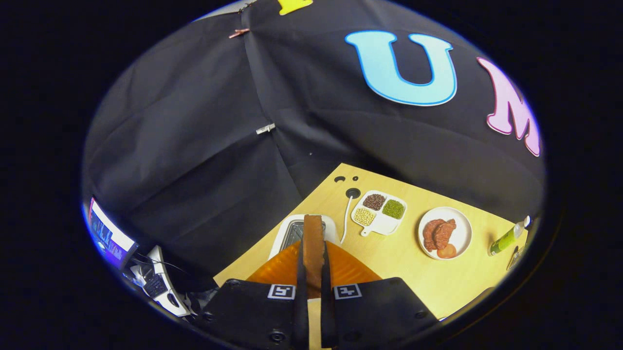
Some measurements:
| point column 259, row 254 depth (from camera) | 450 mm |
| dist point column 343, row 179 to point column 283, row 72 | 625 mm |
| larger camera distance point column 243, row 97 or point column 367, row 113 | Point column 243, row 97 |
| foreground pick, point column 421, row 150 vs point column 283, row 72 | Point column 421, row 150 |
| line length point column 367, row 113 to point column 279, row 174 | 635 mm |
